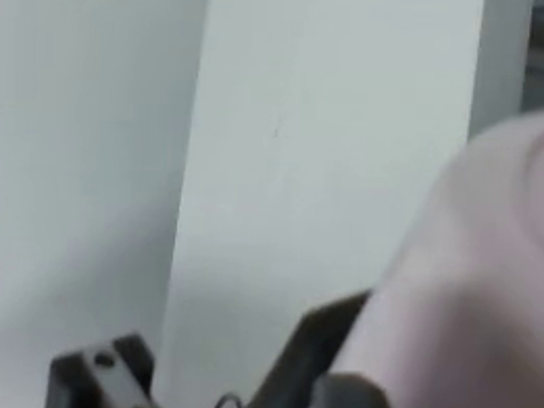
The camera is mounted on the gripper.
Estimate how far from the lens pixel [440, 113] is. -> 71.9 cm.
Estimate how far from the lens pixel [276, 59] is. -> 93.3 cm.
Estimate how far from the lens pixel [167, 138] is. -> 111.6 cm.
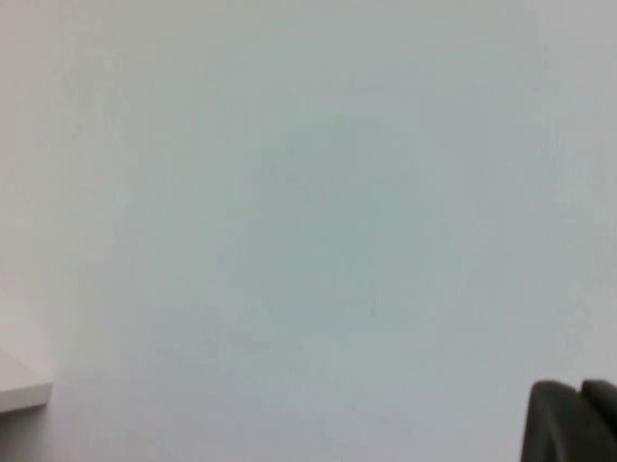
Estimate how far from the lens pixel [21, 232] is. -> 84.8 cm.
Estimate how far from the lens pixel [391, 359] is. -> 59.7 cm.
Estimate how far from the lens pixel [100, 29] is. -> 77.2 cm.
